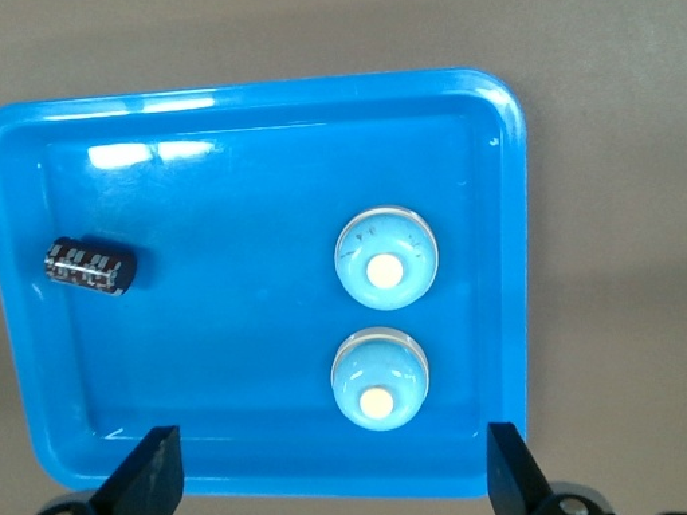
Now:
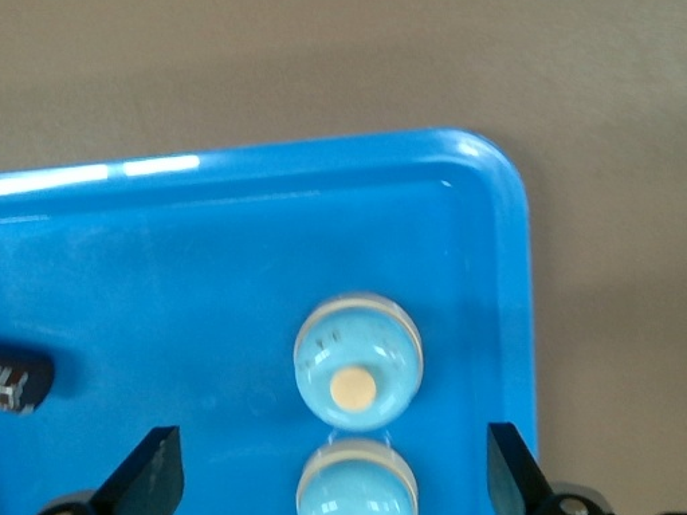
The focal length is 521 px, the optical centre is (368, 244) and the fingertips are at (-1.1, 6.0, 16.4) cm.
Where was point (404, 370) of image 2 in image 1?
[424, 261]
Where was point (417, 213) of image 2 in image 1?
[438, 141]
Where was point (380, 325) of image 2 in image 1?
[407, 225]
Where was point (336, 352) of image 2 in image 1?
[371, 244]
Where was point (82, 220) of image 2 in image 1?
[164, 140]
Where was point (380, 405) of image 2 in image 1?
[403, 288]
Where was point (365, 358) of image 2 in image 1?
[393, 249]
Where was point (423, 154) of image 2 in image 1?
[446, 88]
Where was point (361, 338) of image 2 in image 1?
[391, 234]
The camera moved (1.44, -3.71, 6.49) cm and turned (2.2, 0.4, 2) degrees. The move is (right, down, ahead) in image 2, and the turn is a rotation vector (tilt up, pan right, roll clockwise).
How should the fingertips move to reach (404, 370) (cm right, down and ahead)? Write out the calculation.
Match in image 1: (424, 261)
Lens distortion: small
Without the rotation = (424, 261) rotated by (-2.2, -0.4, -2) degrees = (421, 279)
Parallax in y = 279 − 370 = -91 px
Pixels from centre = 279 − 244 = 35 px
Depth = (focal length × move down − pixels from centre × move ahead) ÷ parallax = (521 × (-3.71) − 35 × 6.49) ÷ (-91) = (-1932.91 − 227.15) ÷ (-91) = -2160.06 ÷ (-91) = 23.7 cm
Right of the camera = (x − centre x) × depth ÷ focal length = (404 − 368) × 23.7 ÷ 521 = 1.6 cm
Down from the camera = (y − centre y) × depth ÷ focal length = (370 − 244) × 23.7 ÷ 521 = 5.7 cm
Offset = (right, down, depth) − fingertips = (1.6, 5.7, 23.7) − (-1.1, 6.0, 16.4) = (2.7, -0.3, 7.3) cm
Between the fingers? no
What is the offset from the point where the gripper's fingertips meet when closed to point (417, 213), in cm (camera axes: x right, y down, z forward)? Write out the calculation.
Match in image 1: (438, 141)
Lens distortion: small
Without the rotation = (438, 141) rotated by (-2.2, -0.4, -2) degrees = (431, 159)
Parallax in y = 159 − 213 = -54 px
Pixels from centre = 159 − 244 = -85 px
Depth = (focal length × move down − pixels from centre × move ahead) ÷ parallax = (521 × (-3.71) − (-85) × 6.49) ÷ (-54) = (-1932.91 − (-551.65)) ÷ (-54) = -1381.26 ÷ (-54) = 25.6 cm
Right of the camera = (x − centre x) × depth ÷ focal length = (417 − 368) × 25.6 ÷ 521 = 2.4 cm
Down from the camera = (y − centre y) × depth ÷ focal length = (213 − 244) × 25.6 ÷ 521 = -1.5 cm
Offset = (right, down, depth) − fingertips = (2.4, -1.5, 25.6) − (-1.1, 6.0, 16.4) = (3.5, -7.5, 9.2) cm
Between the fingers? no
